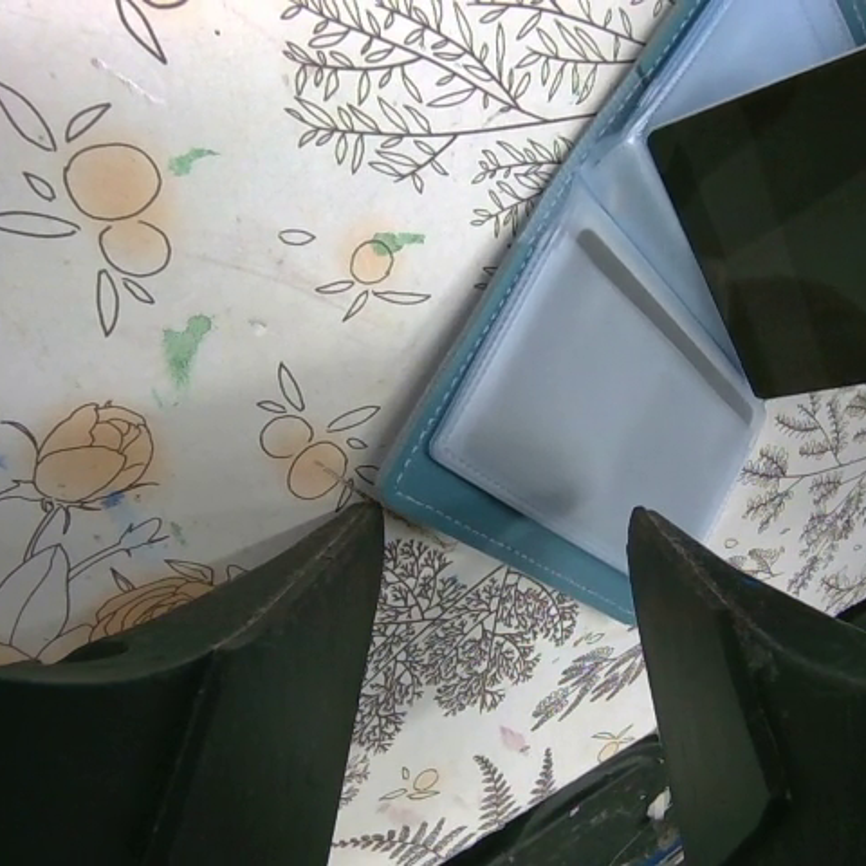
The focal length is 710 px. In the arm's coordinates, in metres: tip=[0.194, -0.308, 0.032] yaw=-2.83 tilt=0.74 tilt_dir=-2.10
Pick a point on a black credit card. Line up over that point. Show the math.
Black credit card: at (807, 179)
Going straight down, the gripper lands at: (490, 515)
Offset right in the picture ≈ 0.060 m
Offset up in the picture ≈ 0.069 m
Picture right, in the arm's axes = (cos(yaw), sin(yaw)) = (cos(-2.83), sin(-2.83)) = (-0.952, -0.307)
Picture up, in the arm's axes = (-sin(yaw), cos(yaw)) = (0.307, -0.952)
Move = offset right · picture right + offset up · picture up = 0.060 · (-0.952, -0.307) + 0.069 · (0.307, -0.952) = (-0.036, -0.084) m
Goal = tip + move = (0.194, -0.308) + (-0.036, -0.084) = (0.158, -0.392) m
Length of the move = √((-0.036)² + (-0.084)²) = 0.091 m
Lined up to begin with (within 0.02 m)? 0.091 ≥ 0.02, so no
